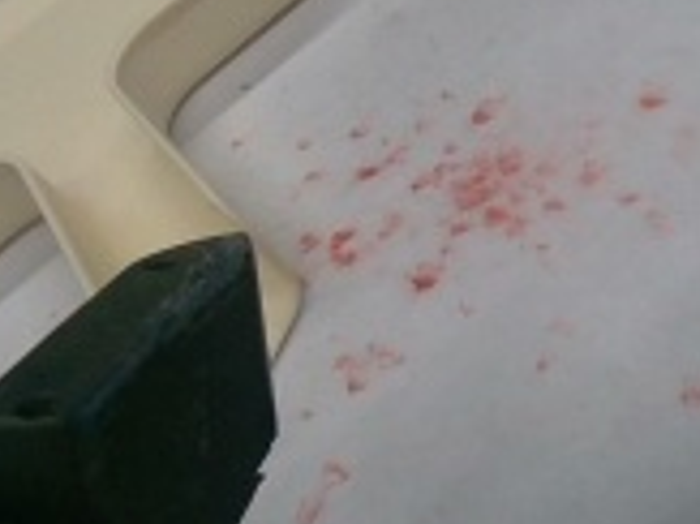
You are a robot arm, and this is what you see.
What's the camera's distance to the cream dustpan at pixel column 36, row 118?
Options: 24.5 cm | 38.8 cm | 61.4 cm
24.5 cm
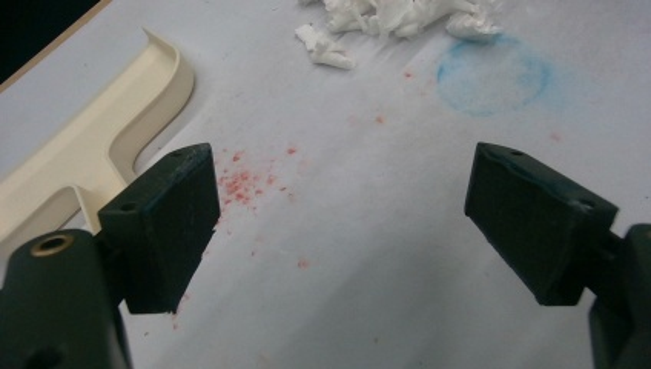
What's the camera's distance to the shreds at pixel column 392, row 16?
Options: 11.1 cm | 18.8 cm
18.8 cm
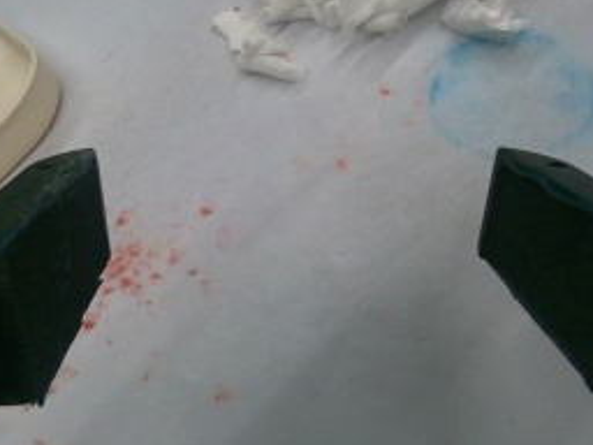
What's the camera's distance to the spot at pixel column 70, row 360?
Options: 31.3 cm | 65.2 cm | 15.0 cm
15.0 cm
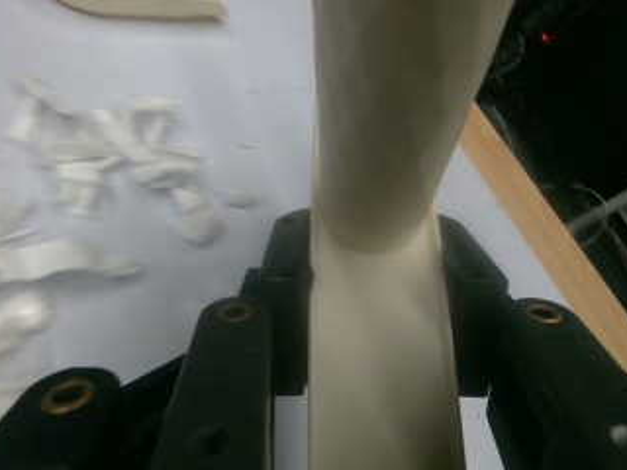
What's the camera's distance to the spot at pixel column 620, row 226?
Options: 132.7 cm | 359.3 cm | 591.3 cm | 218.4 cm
132.7 cm
